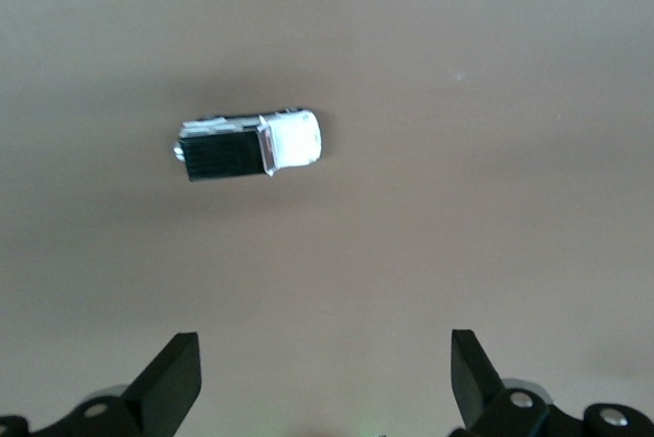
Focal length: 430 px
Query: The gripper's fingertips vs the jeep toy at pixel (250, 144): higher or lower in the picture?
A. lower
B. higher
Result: A
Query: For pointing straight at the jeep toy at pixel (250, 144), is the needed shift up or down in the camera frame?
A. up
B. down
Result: A
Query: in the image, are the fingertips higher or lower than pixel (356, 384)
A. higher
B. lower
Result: A
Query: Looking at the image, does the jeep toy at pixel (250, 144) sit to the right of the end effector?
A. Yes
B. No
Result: B
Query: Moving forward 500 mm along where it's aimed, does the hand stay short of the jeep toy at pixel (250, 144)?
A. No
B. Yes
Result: A
